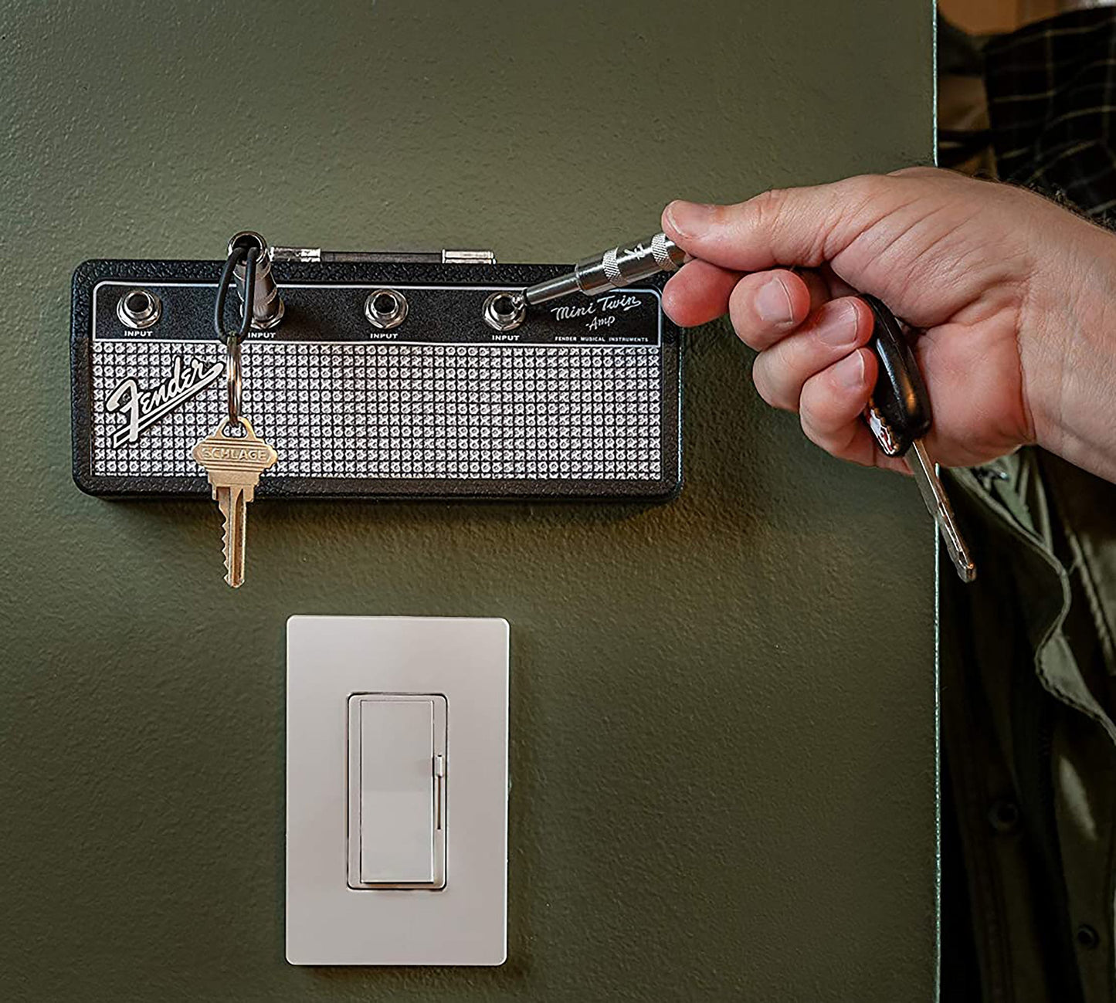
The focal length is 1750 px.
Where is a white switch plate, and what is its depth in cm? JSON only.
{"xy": [330, 790], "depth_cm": 59.6}
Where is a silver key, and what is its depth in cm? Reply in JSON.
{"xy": [233, 484], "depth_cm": 53.9}
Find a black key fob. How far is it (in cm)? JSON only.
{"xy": [895, 386], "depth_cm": 56.1}
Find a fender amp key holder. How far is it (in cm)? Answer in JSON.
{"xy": [378, 377], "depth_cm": 58.7}
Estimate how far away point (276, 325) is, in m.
0.58
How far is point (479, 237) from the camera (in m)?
0.61
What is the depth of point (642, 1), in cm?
61.6
